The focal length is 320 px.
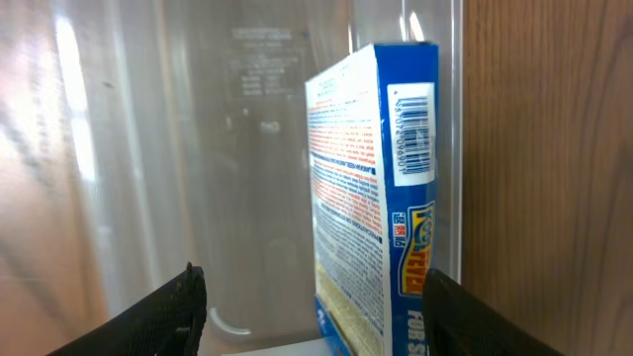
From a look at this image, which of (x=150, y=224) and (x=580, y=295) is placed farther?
(x=580, y=295)

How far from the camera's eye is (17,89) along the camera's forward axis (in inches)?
6.85

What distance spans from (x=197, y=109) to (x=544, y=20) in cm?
25.5

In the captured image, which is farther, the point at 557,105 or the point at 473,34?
the point at 557,105

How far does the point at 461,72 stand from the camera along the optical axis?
22.7 centimetres

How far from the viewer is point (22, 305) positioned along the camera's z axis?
19.2 cm

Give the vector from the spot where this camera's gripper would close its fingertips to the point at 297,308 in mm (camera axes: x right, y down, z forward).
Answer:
(-12, 59, 134)

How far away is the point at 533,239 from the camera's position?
265 millimetres

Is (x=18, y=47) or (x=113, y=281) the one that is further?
(x=113, y=281)

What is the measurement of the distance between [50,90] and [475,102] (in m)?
0.271

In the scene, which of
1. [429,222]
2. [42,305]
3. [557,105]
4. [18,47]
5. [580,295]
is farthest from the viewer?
[580,295]

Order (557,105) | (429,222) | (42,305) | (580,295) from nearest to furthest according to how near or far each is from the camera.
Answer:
(429,222)
(42,305)
(557,105)
(580,295)

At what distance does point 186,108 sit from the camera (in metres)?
0.193

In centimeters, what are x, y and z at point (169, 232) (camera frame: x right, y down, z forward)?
(-9.1, 3.6, 20.3)

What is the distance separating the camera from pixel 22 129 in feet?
0.582

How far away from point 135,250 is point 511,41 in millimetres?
296

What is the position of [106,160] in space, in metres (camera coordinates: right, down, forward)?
(-0.123, -0.009, 0.189)

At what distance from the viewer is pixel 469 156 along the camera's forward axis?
23.9cm

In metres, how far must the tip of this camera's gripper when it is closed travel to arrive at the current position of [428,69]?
0.084

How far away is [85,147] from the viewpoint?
18.5cm

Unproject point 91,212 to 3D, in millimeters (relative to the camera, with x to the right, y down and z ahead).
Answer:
(-134, 21, 192)

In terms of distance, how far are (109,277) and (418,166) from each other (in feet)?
0.652

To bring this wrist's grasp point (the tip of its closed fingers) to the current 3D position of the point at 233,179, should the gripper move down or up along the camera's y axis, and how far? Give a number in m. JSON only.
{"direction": "up", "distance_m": 0.033}

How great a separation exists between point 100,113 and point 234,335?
0.549 feet

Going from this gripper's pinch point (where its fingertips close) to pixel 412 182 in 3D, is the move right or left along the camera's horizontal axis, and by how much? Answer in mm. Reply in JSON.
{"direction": "right", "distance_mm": 35}

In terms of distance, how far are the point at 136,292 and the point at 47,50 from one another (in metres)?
0.150

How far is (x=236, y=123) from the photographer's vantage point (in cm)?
20.0
